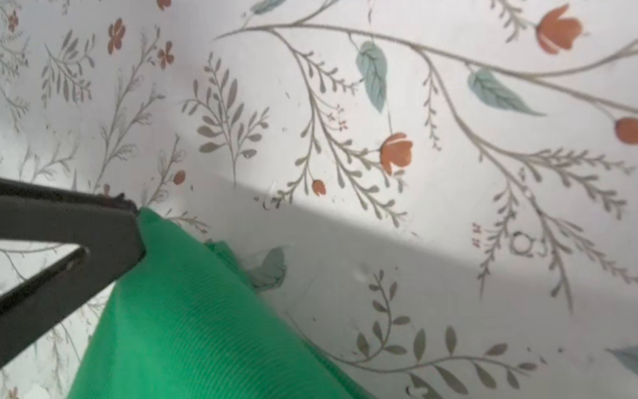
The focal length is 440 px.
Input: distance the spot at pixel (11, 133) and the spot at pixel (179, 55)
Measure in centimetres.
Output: ~16.7 centimetres
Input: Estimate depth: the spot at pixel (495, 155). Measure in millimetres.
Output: Roughly 121 millimetres from the viewpoint.
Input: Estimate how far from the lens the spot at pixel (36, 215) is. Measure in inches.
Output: 5.0 inches from the camera.
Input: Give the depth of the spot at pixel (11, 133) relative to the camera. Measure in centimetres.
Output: 29.6 centimetres or so.
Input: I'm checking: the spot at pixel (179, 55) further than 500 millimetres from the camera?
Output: nope
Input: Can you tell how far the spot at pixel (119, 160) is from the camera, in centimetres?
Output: Close to 22.4 centimetres.
